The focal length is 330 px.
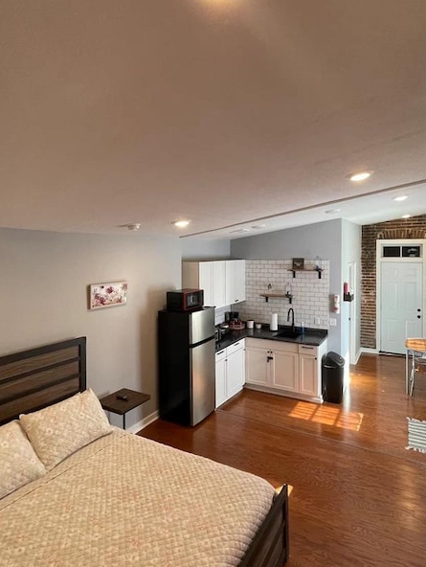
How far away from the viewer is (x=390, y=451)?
11.6 feet

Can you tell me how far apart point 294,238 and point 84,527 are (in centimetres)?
449

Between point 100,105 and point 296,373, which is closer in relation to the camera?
point 100,105

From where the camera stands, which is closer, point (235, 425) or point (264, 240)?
point (235, 425)

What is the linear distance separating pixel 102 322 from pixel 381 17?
3.46 metres

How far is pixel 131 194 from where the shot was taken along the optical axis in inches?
80.2

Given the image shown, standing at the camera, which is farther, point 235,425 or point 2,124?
point 235,425

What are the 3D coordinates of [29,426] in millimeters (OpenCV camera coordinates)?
(-1357, 1048, 2665)

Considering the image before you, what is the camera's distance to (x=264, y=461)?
3475 mm

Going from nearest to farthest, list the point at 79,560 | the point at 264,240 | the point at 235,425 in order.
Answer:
the point at 79,560 < the point at 235,425 < the point at 264,240

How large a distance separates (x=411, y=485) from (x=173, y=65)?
3748mm

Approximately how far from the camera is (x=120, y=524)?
6.71 feet

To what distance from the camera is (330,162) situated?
1855mm

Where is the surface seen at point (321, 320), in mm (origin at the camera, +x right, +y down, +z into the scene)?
(1762, 568, 5298)

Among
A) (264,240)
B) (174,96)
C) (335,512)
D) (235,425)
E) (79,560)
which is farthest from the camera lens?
(264,240)

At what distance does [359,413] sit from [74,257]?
13.2ft

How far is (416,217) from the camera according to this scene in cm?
599

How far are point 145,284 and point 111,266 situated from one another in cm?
55

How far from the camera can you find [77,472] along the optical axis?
251cm

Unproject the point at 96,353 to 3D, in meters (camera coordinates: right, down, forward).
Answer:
(-1.19, 0.71, 3.59)

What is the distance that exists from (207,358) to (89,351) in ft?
4.87

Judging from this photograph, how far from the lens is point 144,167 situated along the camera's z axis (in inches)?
62.7

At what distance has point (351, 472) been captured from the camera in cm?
323
